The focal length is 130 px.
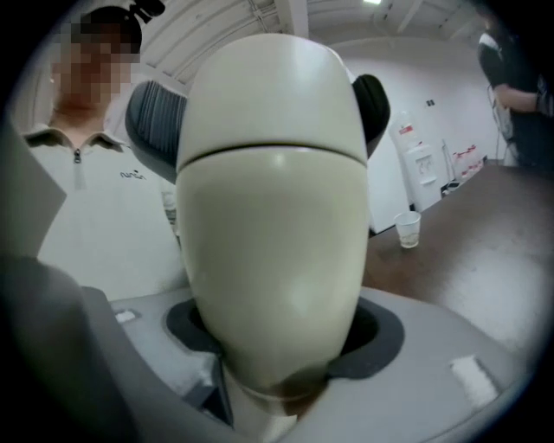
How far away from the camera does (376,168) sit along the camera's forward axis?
3.659 feet

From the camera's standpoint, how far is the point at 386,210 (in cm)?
121.9

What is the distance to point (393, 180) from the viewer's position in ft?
3.655
